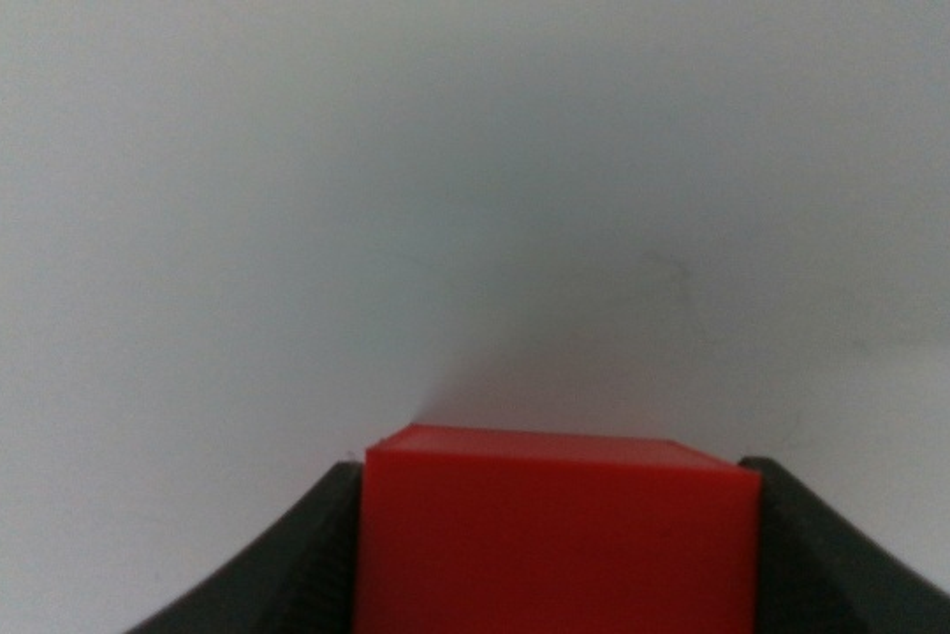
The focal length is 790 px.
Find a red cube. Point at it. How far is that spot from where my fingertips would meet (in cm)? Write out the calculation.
Where the fingertips would meet: at (546, 527), depth ≈ 11.9 cm
Red cube: at (549, 534), depth ≈ 10.0 cm
Ahead = object depth - fingertip depth = 10.0 - 11.9 = -1.9 cm
Right of the fingertips ≈ -0.1 cm
Down from the fingertips ≈ -0.4 cm
Distance = √(ahead² + right² + down²) = √((-1.9)² + (-0.1)² + (-0.4)²) = 1.9 cm
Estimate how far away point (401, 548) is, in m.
0.100
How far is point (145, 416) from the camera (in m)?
0.139
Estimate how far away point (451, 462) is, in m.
0.101
